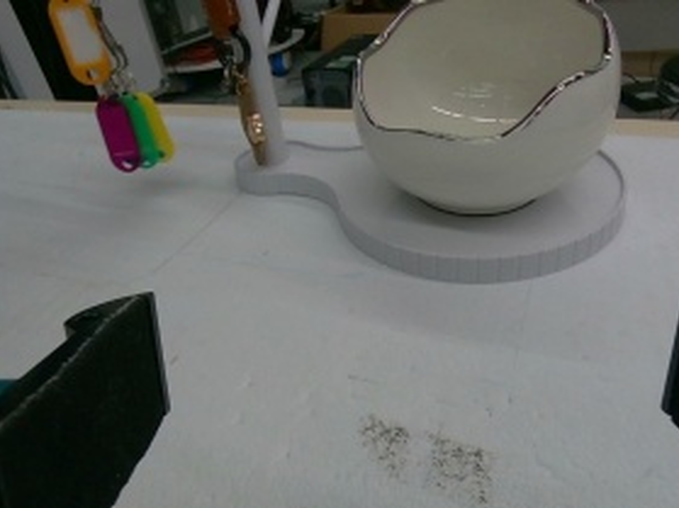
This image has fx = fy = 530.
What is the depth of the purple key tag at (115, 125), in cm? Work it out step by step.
Physical size ≈ 4.7 cm
Edges: (108, 98), (129, 171)
Apparent size = √((129 − 108)² + (171 − 98)²) = 76 px
Distance from the camera = focal length × physical size / apparent size = 530 × 4.7 / 76 = 32.8 cm
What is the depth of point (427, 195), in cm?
27.2
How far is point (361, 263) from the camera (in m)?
0.287
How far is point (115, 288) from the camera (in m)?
0.295
